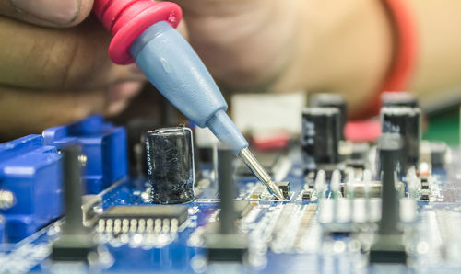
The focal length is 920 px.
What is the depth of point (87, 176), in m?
0.150
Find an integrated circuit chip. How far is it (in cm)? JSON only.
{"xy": [142, 219], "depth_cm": 12.7}
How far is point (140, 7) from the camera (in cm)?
13.9
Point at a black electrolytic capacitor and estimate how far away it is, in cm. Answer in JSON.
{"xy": [171, 165], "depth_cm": 13.9}
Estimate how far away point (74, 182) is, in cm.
11.8
